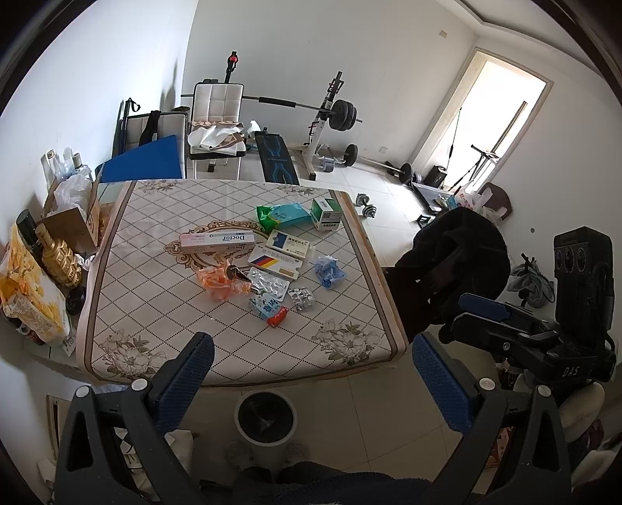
The green bag at (282,215) and the Doctor toothpaste box at (218,242) sit about 0.224 m from each other.
The distance from the surface at (193,381) to the table at (128,310) is 0.548 m.
Judging by eye, the dark chair at (451,268) is 1.086 m from the camera.
Looking through the camera, the surface at (444,78) is about 1.986 m away.
From the viewpoint of this photo, the round white bin at (266,418) is 0.957 m away.
The scene depth at the blue crumpled wrapper at (329,271) is 0.701 m.
